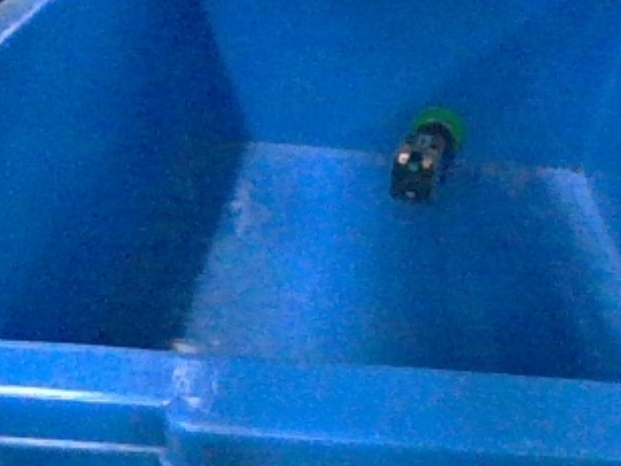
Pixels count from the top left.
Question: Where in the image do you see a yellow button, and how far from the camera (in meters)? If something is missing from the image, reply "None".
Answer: None

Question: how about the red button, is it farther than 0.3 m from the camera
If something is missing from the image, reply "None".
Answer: None

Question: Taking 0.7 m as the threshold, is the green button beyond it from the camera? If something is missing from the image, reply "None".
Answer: Nope

